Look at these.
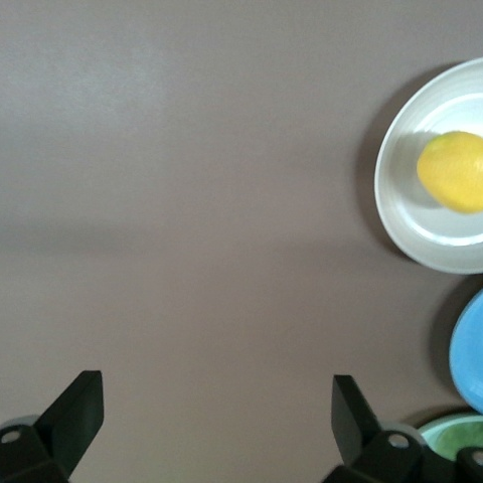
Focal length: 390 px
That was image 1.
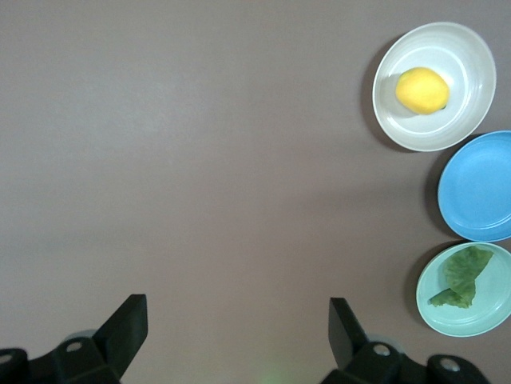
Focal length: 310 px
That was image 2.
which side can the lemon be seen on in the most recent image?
Right.

